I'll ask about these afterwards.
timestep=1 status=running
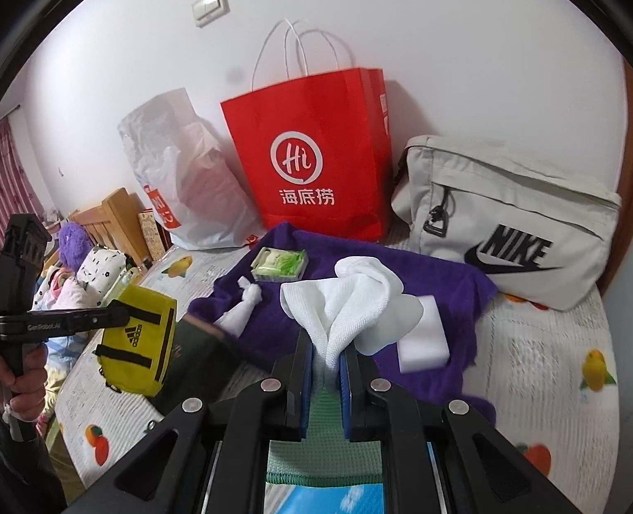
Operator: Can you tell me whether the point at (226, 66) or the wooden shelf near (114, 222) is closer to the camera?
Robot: The point at (226, 66).
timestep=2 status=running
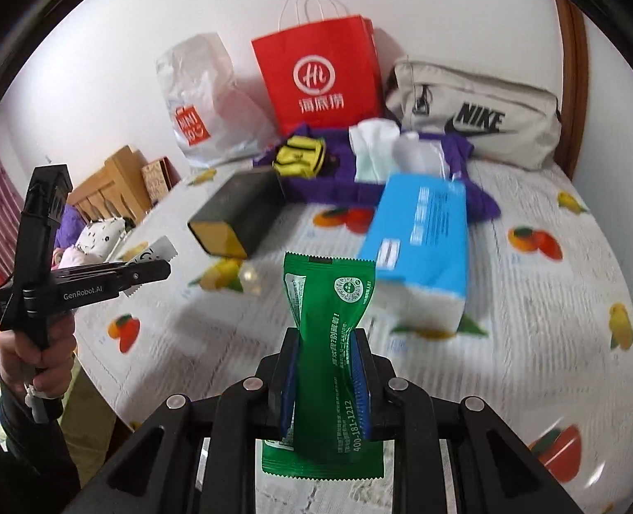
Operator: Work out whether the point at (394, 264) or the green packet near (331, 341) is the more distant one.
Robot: The point at (394, 264).
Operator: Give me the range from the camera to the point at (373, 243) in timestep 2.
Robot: 19.8 cm.
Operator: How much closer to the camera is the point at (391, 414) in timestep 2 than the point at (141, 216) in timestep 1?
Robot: 75.4 cm.
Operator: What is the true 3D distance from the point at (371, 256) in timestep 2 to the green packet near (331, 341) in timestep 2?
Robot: 9.3 cm.
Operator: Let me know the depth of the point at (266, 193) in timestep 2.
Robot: 31.5 cm.
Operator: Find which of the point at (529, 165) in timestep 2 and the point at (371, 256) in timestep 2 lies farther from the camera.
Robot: The point at (529, 165) in timestep 2.
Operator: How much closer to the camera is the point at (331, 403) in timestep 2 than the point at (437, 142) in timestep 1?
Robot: 16.7 cm.
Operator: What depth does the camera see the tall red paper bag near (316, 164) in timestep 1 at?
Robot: 34.6 cm.
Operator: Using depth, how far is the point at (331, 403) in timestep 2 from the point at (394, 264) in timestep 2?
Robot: 11.2 cm.
